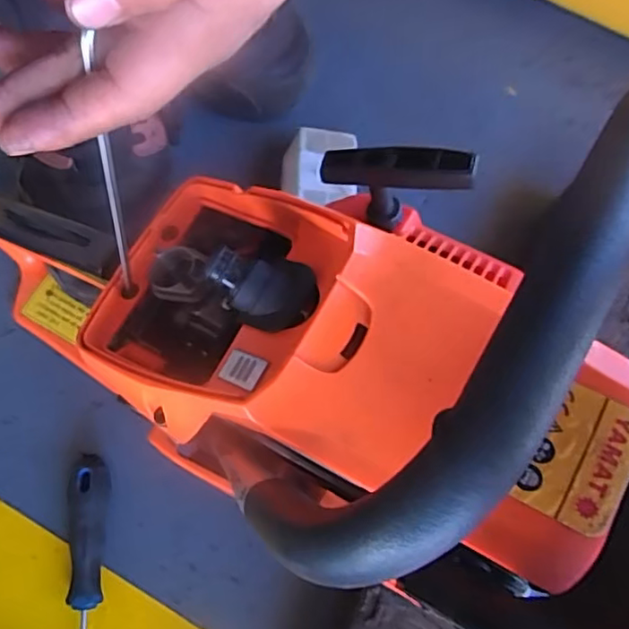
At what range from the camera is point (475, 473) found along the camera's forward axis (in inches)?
6.10

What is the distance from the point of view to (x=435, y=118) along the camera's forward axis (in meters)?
0.520

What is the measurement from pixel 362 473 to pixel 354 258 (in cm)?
8.5

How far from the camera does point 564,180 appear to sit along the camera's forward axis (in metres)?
0.513

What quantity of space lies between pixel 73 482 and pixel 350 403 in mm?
260

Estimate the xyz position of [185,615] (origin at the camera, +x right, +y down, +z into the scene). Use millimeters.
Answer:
(-88, 205, 391)

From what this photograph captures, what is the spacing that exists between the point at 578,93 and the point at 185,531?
1.574 feet

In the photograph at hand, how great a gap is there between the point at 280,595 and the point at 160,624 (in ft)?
0.275

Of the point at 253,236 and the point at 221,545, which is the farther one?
the point at 221,545

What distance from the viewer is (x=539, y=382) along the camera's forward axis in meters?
0.159

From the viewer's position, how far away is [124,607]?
1.265 feet

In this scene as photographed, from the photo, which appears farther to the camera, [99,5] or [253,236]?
[253,236]

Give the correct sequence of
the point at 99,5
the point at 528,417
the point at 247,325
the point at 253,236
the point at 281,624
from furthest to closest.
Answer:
the point at 281,624, the point at 253,236, the point at 247,325, the point at 99,5, the point at 528,417

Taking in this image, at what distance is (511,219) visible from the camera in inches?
19.08

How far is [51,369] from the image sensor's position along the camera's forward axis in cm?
42.9

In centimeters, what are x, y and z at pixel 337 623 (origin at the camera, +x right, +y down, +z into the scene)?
(1.5, 20.7, 39.6)

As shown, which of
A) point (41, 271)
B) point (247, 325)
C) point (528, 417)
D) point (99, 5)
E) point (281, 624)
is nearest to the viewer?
point (528, 417)

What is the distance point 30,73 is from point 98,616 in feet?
1.109

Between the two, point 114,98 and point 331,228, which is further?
point 331,228

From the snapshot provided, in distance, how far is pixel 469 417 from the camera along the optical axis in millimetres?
161

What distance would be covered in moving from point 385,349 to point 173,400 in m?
0.092

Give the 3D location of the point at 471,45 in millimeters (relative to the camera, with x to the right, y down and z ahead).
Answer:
(131, -228, 543)

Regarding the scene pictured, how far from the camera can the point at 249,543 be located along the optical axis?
40.5 cm
